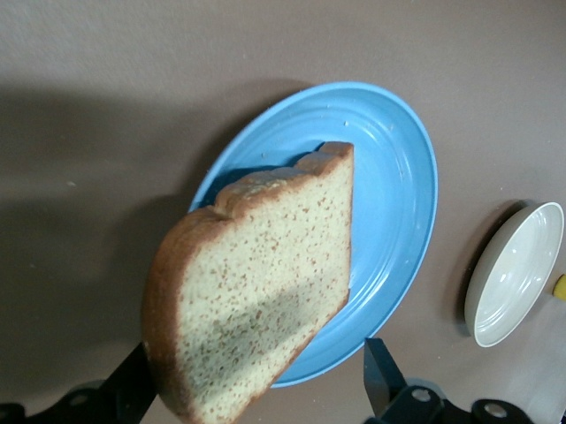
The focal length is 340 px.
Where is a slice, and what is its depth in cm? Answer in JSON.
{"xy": [256, 283], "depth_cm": 14.8}
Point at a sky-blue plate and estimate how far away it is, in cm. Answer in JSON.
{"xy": [399, 177], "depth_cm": 24.8}
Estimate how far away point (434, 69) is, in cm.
25.1
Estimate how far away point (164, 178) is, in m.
0.167
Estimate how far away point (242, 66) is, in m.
0.171
